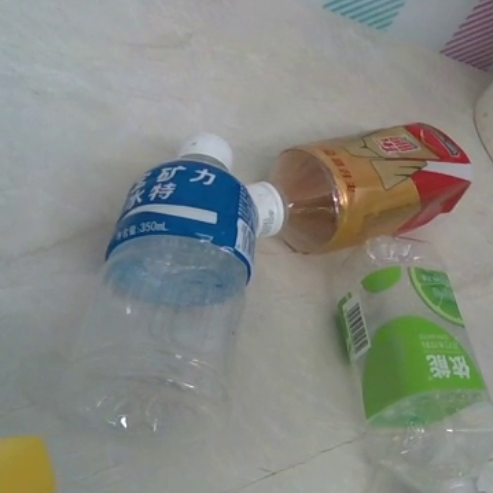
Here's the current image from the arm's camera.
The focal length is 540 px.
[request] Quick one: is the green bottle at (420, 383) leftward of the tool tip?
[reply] no
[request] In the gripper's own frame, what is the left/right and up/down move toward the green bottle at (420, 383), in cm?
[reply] Move the gripper 5.0 centimeters to the right and 9.5 centimeters down.
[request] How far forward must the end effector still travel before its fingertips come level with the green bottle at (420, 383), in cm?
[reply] That'd be 14.0 centimeters.
